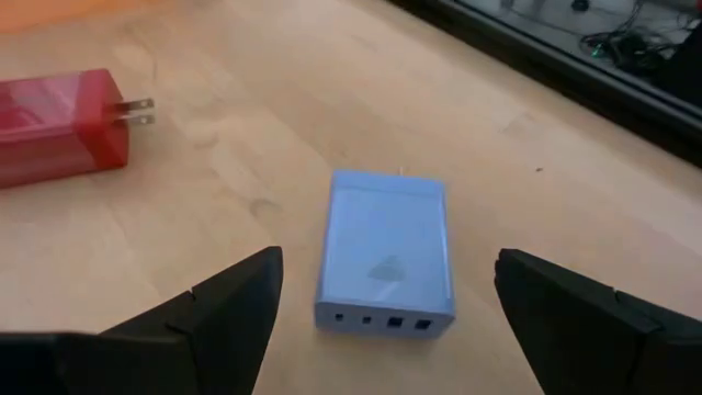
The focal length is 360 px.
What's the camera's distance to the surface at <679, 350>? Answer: Close to 5 cm.
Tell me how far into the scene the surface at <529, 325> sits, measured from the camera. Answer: Depth: 9 cm.
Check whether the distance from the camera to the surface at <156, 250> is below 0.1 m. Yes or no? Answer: no
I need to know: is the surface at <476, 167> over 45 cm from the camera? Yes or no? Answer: no
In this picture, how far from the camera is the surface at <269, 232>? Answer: Its depth is about 16 cm.
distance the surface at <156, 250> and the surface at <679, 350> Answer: Roughly 16 cm in a straight line.
